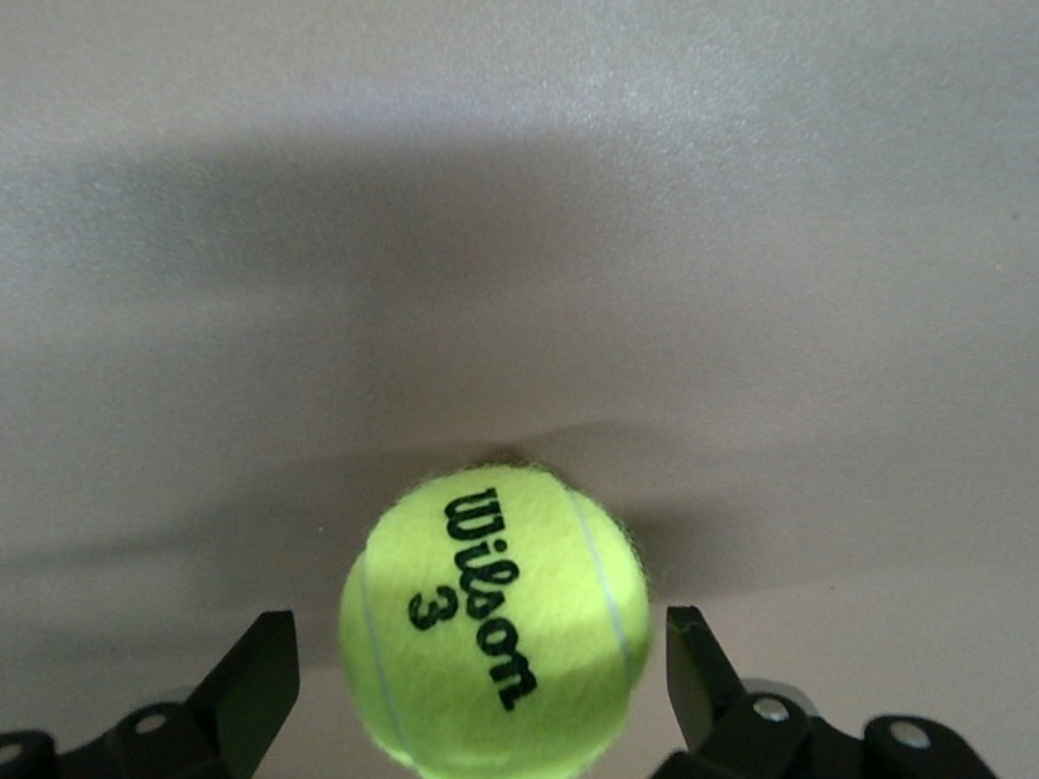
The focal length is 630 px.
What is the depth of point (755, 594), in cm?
17.7
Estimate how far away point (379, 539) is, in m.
0.131
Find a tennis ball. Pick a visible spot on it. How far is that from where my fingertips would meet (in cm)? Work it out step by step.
Where the fingertips would meet: at (481, 620), depth ≈ 16.4 cm
Tennis ball: at (495, 632), depth ≈ 11.3 cm
Forward = object depth − fingertip depth = 11.3 − 16.4 = -5.1 cm
Right of the fingertips ≈ 0.6 cm
Down from the fingertips ≈ -1.6 cm
Total distance = √(forward² + right² + down²) = √((-5.1)² + 0.6² + (-1.6)²) = 5.4 cm
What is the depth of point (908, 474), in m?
0.165
